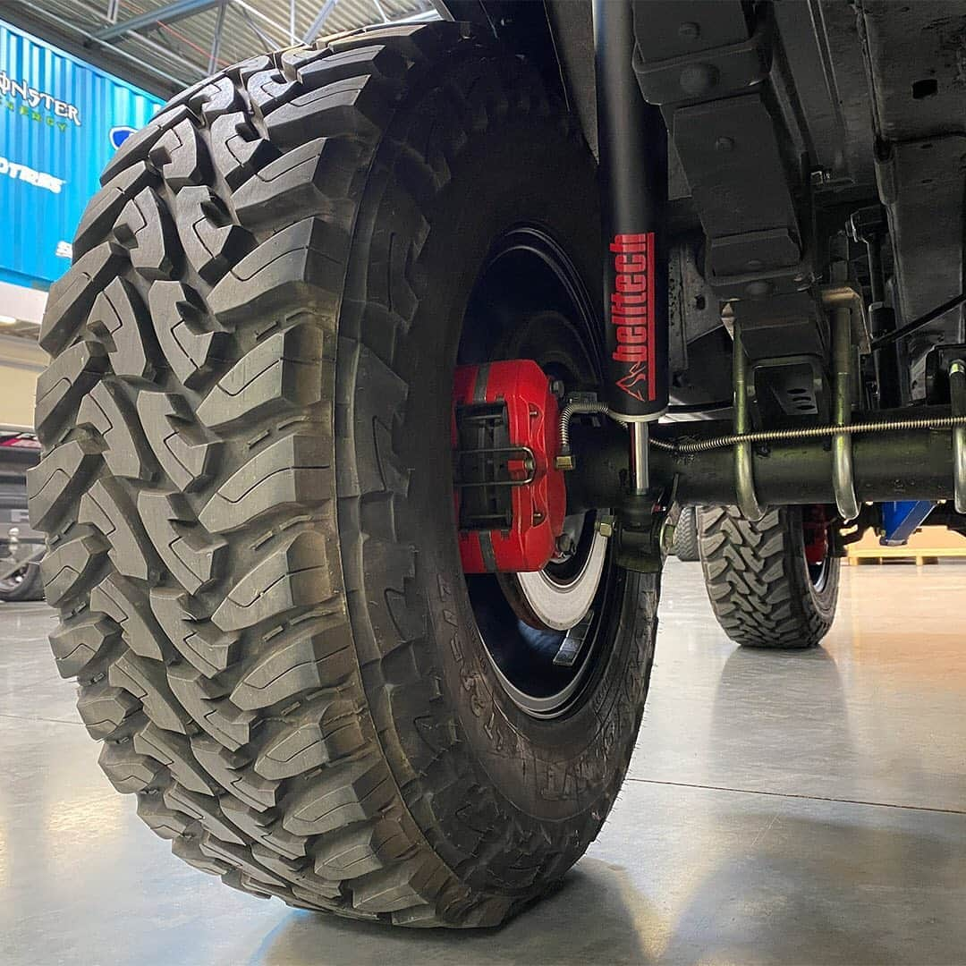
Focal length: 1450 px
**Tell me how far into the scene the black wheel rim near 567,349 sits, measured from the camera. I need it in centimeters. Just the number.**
196.7

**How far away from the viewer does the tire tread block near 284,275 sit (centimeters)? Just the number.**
135.8

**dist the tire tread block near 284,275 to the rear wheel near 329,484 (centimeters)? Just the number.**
20.1

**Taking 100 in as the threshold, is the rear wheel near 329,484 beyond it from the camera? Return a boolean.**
False

